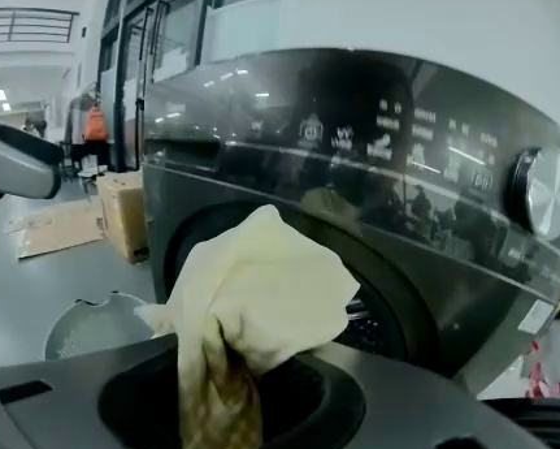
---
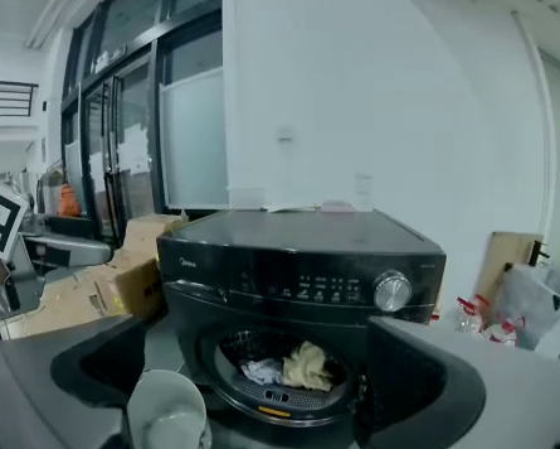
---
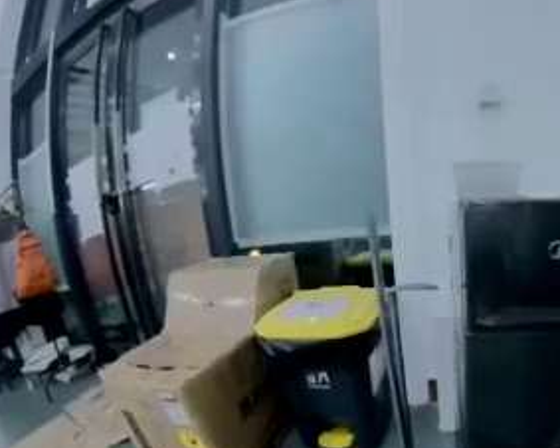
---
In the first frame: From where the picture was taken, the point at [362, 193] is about 15.9 cm away.
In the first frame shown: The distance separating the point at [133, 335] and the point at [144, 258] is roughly 66.9 cm.
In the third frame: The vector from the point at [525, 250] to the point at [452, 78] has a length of 95.9 cm.
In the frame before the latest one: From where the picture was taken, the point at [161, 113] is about 148.3 cm away.
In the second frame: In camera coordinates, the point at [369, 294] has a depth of 29.6 cm.
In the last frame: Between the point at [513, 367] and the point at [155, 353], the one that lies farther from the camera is the point at [155, 353].
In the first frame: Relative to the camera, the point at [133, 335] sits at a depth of 51.4 cm.
